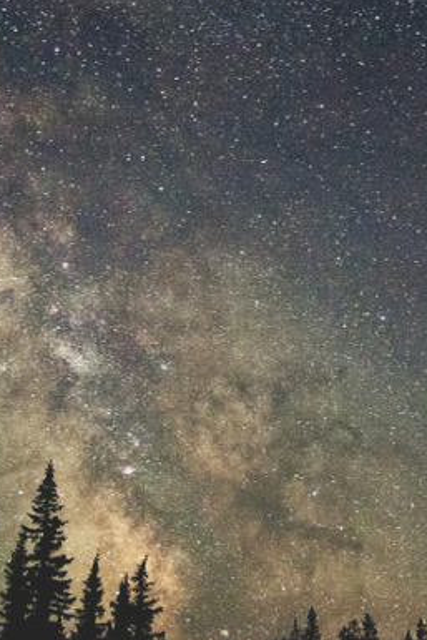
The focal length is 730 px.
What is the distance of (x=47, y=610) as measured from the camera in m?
32.3

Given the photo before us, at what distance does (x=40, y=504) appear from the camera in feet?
119

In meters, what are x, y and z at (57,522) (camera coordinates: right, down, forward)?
(-7.32, 9.61, 35.79)

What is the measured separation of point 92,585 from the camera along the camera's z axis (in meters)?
41.2

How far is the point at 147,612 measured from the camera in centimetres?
4443

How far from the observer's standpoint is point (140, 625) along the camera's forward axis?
141 feet

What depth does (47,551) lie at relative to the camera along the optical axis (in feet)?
115

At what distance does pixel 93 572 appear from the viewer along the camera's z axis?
42.4 m

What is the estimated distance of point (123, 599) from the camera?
41.7m

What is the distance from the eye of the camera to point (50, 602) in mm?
33692
